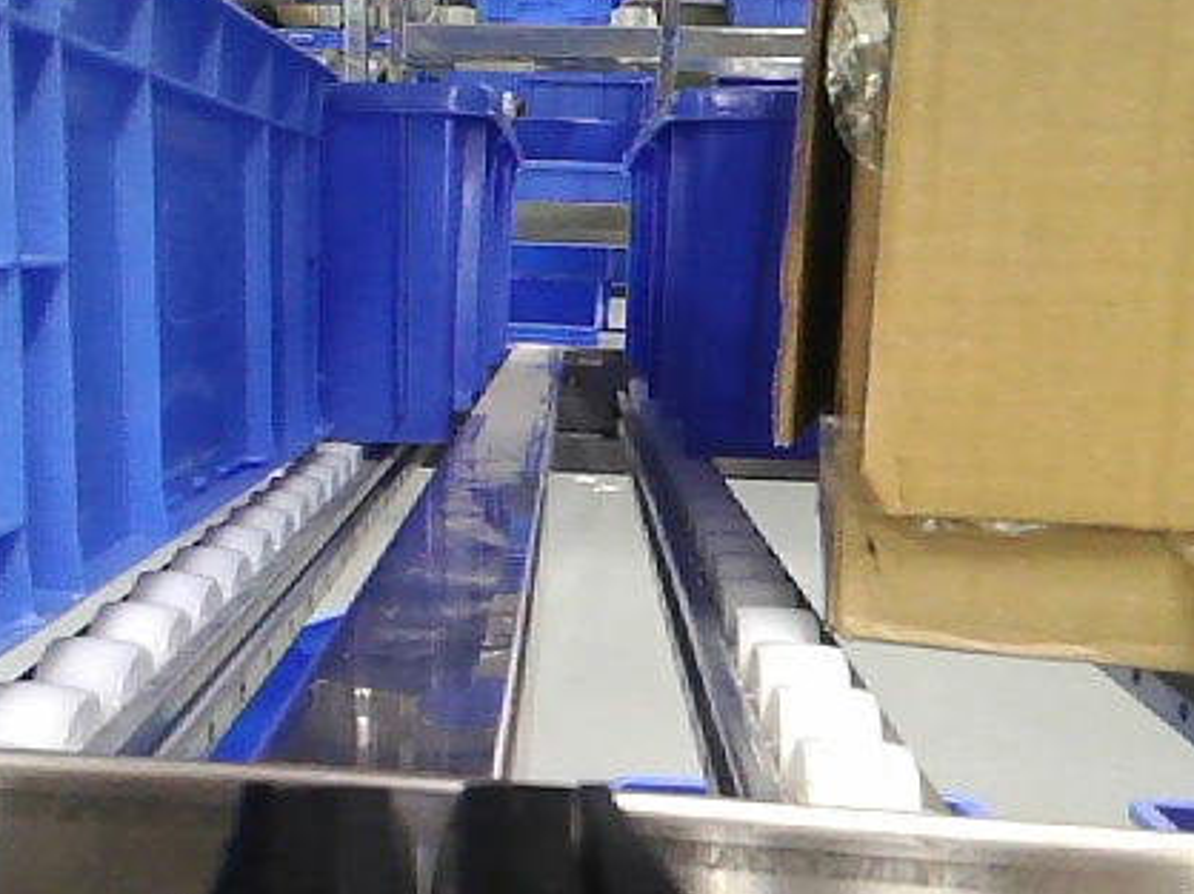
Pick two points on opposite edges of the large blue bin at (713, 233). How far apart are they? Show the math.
True span ≈ 17.2 cm
Edge pixels: (706, 89), (724, 454)
Span in pixels = √((724 − 706)² + (454 − 89)²) = 365 px
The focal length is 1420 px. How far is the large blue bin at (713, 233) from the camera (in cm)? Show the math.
Distance = focal length × true span ÷ span in pixels = 1420 × 17.2 ÷ 365 = 66.9 cm
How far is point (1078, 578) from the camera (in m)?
0.34
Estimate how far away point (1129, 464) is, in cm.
32.0
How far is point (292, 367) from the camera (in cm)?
59.6
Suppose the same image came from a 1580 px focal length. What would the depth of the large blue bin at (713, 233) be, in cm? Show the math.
Distance = focal length × true span ÷ span in pixels = 1580 × 17.2 ÷ 365 = 74.5 cm
